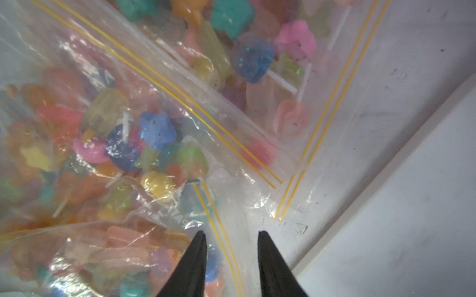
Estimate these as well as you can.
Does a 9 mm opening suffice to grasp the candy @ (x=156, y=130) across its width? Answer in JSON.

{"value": false}

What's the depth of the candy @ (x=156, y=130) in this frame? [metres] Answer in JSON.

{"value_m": 0.100}

